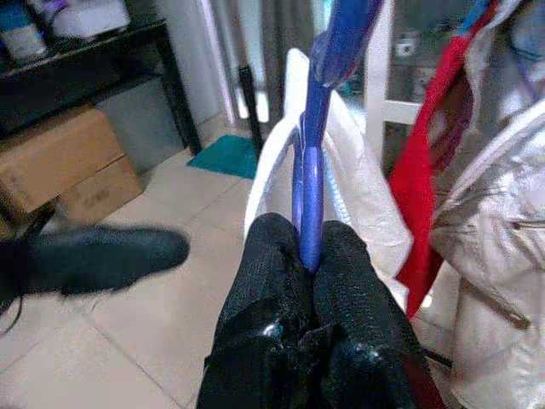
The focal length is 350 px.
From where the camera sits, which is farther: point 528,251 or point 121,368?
point 121,368

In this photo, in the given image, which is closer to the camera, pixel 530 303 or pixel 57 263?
pixel 57 263

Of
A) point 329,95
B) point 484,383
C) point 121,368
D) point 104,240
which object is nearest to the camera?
point 329,95

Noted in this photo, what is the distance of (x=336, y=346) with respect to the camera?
5.8 cm

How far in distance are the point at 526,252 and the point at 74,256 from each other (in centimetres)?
39.4

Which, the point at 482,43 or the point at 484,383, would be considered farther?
the point at 484,383

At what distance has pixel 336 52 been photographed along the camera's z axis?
0.203 feet

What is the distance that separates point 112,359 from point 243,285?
45.24 inches

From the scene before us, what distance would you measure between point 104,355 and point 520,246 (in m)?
1.11

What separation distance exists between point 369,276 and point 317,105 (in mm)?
39

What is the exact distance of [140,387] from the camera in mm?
928

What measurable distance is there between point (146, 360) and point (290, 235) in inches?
42.53

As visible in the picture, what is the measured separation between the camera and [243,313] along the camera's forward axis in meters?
0.06

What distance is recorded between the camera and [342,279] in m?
0.07

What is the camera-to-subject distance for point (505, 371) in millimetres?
437

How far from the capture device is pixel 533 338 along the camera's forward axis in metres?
0.40

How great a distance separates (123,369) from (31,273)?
1.03 m

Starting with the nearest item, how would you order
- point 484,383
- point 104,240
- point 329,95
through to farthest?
point 329,95, point 104,240, point 484,383

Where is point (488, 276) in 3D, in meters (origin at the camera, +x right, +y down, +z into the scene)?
(0.239, 0.083, 0.374)

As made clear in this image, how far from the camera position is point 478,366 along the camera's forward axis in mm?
479

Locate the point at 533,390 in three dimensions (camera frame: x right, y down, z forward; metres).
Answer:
(0.317, 0.229, 0.412)

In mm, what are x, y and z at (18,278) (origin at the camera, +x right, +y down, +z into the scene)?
(-91, 28, 122)

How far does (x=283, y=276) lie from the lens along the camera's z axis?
66mm
